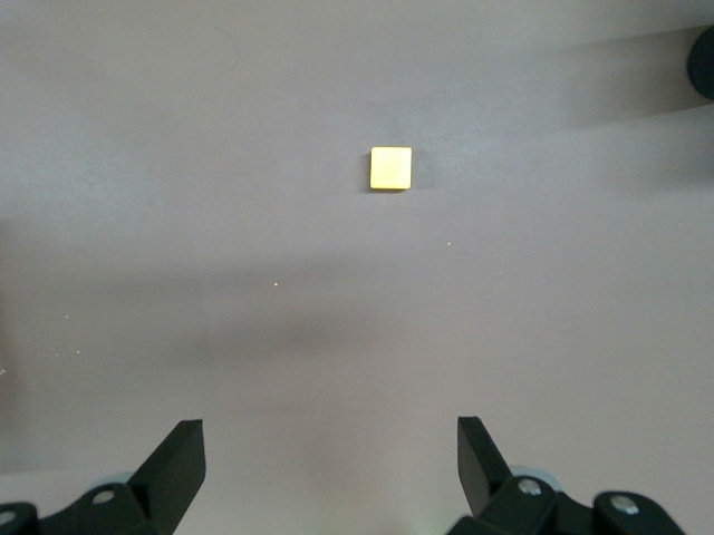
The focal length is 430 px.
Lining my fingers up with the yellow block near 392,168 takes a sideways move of 5.4 centimeters right.
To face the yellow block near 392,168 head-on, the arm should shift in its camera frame up.
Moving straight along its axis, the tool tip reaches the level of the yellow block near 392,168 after 38.9 centimeters.
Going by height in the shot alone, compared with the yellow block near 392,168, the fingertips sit lower.
